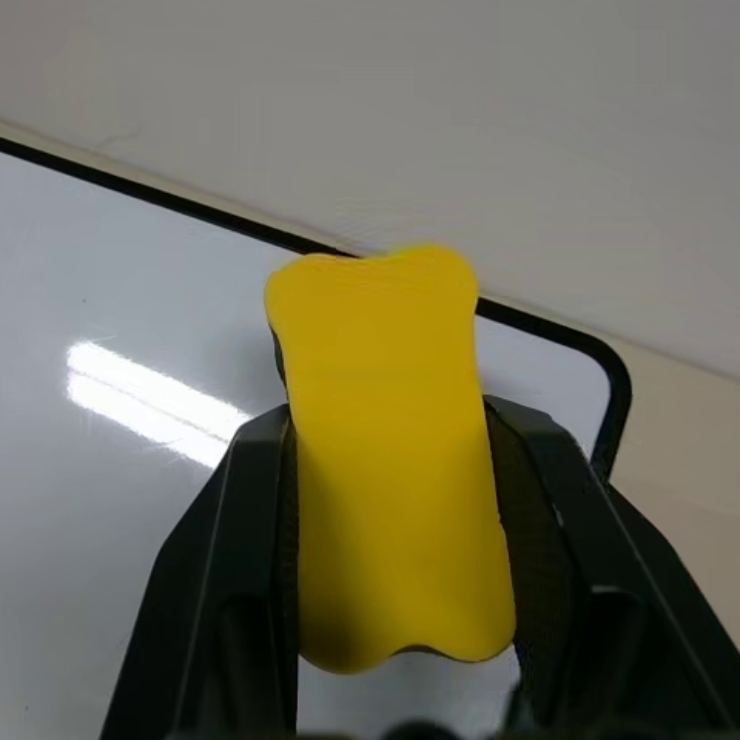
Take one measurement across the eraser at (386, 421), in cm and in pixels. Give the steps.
Physical size ≈ 6.4 cm
Edges: (369, 258), (411, 648)
Size in the image = √((411 - 369)² + (648 - 258)²) = 392 px
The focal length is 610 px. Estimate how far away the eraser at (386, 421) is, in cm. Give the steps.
Depth = focal length × physical size / size in the image = 610 × 6.4 / 392 = 10.0 cm
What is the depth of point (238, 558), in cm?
6.4
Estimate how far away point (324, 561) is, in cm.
8.6
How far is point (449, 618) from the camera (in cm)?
8.3
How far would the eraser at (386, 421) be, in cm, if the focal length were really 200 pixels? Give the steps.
Depth = focal length × physical size / size in the image = 200 × 6.4 / 392 = 3.3 cm
